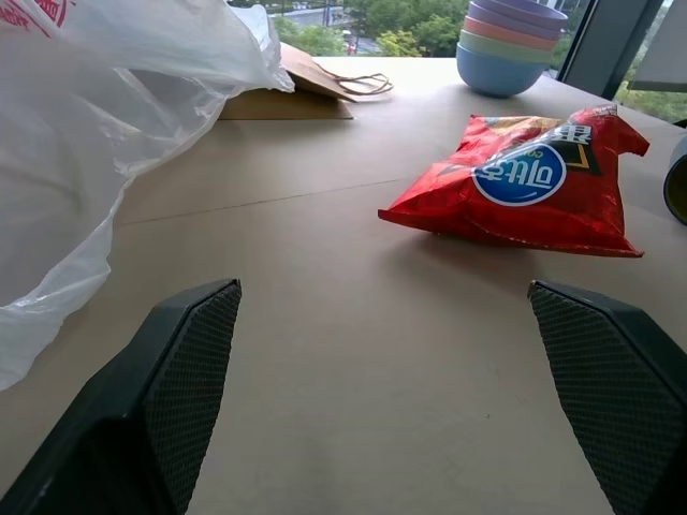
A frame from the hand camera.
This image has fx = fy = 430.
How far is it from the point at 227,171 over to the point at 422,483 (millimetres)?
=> 241 mm
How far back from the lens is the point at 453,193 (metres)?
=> 0.249 m
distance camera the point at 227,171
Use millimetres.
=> 307 mm
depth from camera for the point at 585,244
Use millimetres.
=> 230 mm
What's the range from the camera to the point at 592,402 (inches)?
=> 3.1 in
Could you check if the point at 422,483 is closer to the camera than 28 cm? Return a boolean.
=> true
